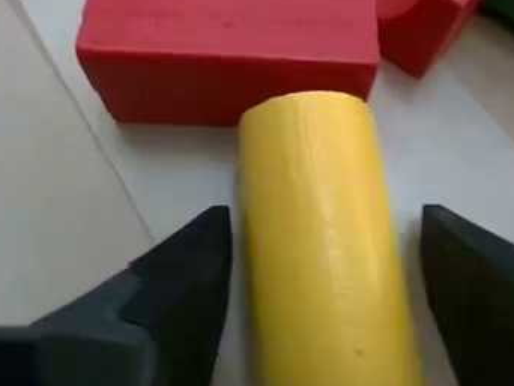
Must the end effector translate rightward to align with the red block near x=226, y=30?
no

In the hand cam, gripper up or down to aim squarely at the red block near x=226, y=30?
up

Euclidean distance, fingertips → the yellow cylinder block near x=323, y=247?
0.9 inches

